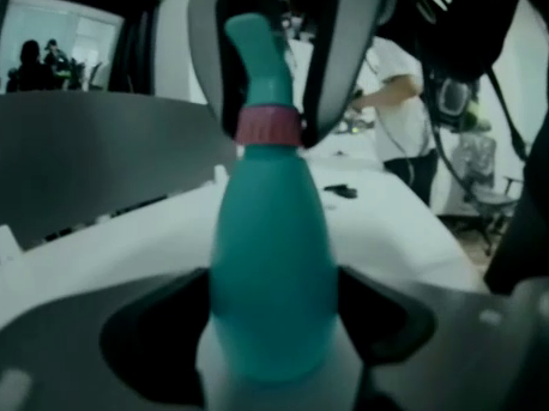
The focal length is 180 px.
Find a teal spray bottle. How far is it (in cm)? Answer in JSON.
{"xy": [271, 245], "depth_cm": 6.4}
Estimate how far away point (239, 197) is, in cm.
6.9
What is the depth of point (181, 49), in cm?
62.1
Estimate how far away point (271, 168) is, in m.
0.071
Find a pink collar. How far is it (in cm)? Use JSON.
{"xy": [269, 126], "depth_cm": 6.8}
